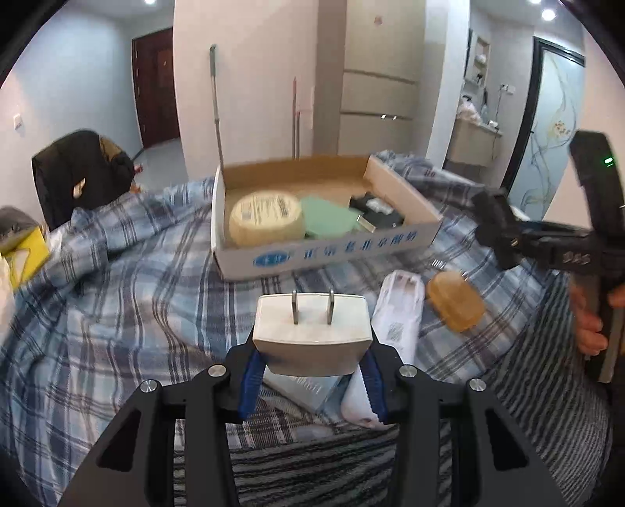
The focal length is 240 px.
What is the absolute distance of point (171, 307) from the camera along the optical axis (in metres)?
0.17

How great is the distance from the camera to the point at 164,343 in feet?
0.53

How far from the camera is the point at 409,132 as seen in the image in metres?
1.30

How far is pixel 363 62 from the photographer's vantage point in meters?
0.92

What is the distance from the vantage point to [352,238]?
0.708 ft

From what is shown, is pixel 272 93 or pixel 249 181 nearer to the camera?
pixel 249 181

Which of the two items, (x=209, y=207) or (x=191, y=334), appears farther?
(x=209, y=207)

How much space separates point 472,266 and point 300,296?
0.25 m

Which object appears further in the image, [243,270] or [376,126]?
[376,126]

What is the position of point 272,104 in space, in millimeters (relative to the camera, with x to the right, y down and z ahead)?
(-271, -1084, 1359)

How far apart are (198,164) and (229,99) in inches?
20.45

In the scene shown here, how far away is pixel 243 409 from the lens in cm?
6.5

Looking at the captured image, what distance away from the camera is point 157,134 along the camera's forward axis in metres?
3.05

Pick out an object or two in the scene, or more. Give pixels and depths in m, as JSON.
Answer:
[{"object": "white plug adapter", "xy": [311, 332], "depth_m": 0.089}, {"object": "cardboard box", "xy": [324, 257], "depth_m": 0.225}, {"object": "plaid cloth", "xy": [117, 312], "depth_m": 0.178}]

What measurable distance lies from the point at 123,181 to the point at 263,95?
1.04 meters

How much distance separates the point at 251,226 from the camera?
7.73 inches

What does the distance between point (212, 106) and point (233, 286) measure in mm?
1573

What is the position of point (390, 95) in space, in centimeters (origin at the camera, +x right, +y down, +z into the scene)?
(45.4, -97.5, 109.1)
